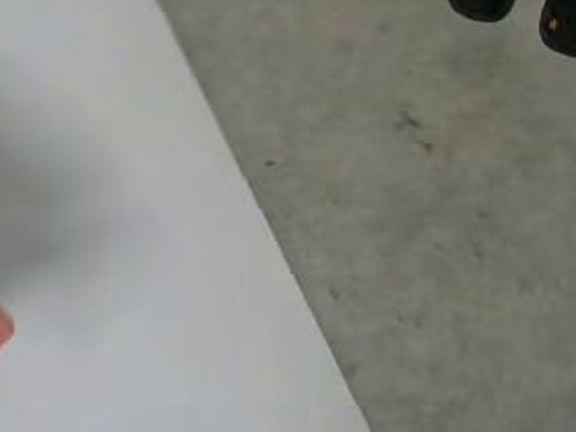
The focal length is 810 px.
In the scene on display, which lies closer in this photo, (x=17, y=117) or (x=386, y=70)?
(x=17, y=117)

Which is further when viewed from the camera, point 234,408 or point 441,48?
point 441,48

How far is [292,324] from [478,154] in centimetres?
15.2

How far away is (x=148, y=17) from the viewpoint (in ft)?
1.540

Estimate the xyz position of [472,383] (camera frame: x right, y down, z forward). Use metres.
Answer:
(0.120, 0.110, 0.533)

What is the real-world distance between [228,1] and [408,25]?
11.0 cm

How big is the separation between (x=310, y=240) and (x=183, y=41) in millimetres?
149

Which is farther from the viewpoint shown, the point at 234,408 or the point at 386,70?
the point at 386,70

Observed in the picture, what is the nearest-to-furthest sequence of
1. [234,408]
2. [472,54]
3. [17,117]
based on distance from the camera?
[17,117] → [234,408] → [472,54]

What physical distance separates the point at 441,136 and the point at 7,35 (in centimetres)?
28.3

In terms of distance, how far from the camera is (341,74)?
0.497 m

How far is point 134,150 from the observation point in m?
0.370

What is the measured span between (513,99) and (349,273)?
0.481 feet

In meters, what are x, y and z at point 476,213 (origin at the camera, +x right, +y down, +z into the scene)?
(0.115, -0.001, 0.506)

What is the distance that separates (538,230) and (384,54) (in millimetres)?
143

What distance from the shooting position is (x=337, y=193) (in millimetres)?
516

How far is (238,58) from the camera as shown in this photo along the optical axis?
50.3 centimetres

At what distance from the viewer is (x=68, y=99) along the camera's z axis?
324 mm

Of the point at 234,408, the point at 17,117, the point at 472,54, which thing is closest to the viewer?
the point at 17,117

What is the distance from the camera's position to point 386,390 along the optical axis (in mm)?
543

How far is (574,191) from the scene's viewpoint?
494mm

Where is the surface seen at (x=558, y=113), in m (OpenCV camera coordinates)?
(0.158, -0.060, 0.485)

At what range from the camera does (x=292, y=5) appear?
491mm
